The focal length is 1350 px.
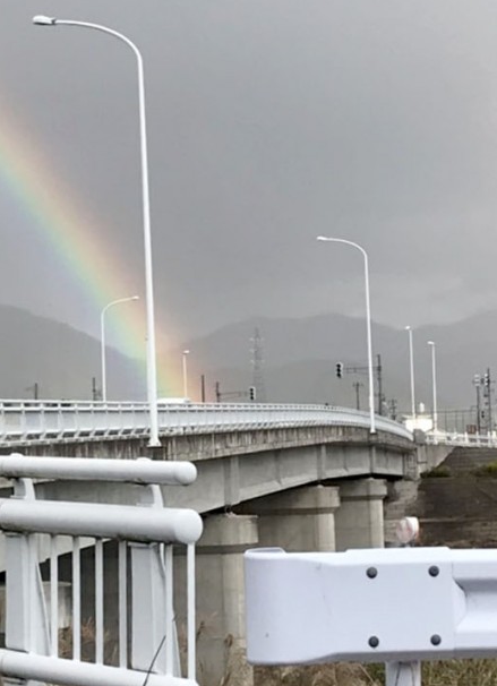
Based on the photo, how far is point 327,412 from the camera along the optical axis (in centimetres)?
7158

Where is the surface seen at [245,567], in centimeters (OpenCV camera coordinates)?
(-1, 94, 558)

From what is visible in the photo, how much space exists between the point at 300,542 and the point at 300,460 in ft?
12.6

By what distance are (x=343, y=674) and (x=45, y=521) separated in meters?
2.67

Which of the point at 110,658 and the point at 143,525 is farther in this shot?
the point at 110,658

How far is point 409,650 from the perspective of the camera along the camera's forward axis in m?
5.33

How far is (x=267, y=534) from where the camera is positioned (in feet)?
212

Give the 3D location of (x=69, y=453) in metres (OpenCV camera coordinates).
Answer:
(-4.49, 2.78, 33.81)

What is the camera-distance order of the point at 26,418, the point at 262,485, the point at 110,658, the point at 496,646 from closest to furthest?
the point at 496,646, the point at 110,658, the point at 26,418, the point at 262,485

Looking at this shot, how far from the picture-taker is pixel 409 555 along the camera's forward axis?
5.44m

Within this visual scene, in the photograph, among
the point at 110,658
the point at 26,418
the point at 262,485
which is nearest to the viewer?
the point at 110,658

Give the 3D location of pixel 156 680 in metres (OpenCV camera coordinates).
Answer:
(-0.37, 1.37, 5.42)

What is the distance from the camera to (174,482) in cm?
581

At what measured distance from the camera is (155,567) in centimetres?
562

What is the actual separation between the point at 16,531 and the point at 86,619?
40.6ft

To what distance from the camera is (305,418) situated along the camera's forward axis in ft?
212

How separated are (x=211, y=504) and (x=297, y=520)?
63.5 ft

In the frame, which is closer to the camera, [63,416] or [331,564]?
[331,564]

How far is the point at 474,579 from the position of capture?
17.7ft

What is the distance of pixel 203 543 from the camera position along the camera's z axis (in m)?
42.6

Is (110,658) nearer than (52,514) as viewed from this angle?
No

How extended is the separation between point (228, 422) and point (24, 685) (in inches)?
1745

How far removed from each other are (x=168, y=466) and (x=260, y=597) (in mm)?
682
